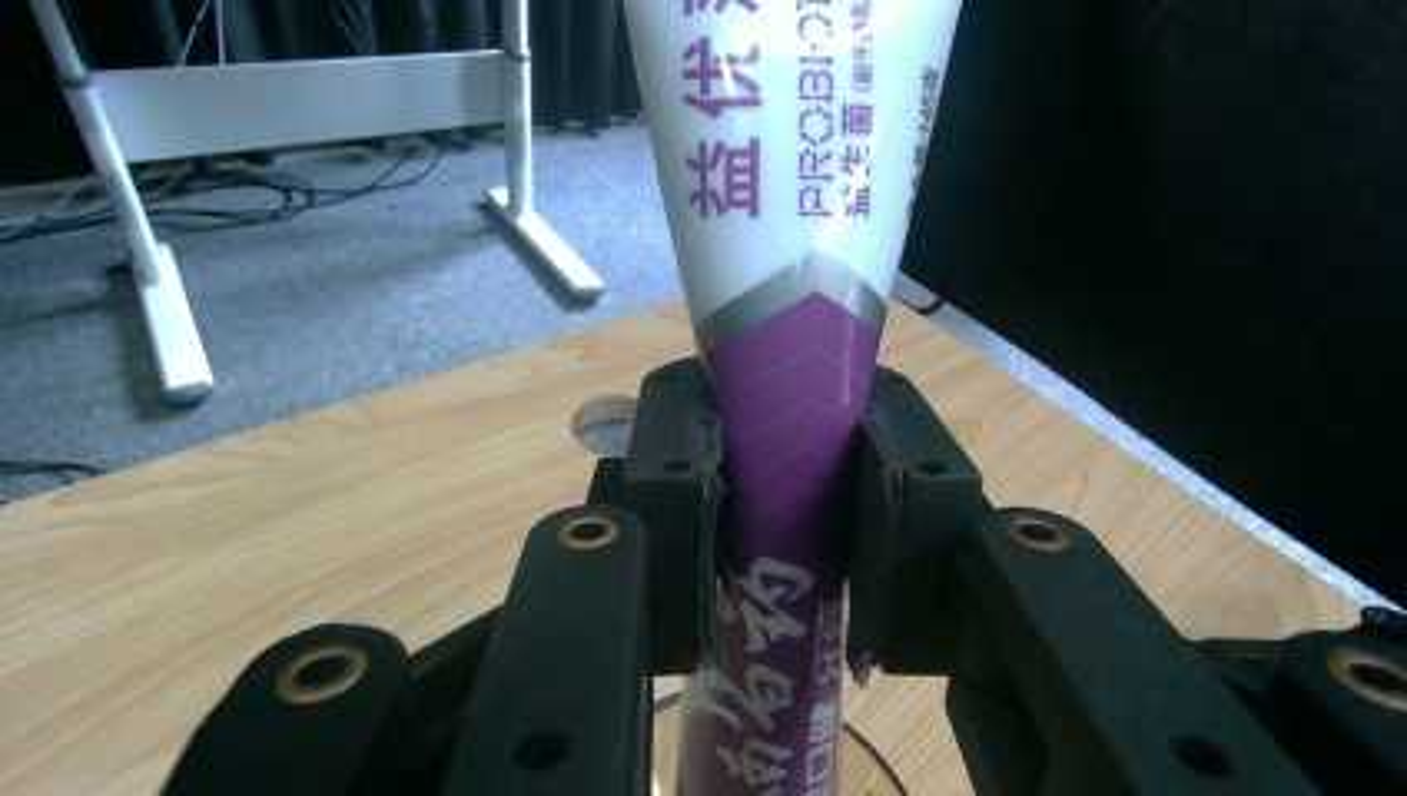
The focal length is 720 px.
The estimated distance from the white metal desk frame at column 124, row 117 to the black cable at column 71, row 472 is 59.6 centimeters.
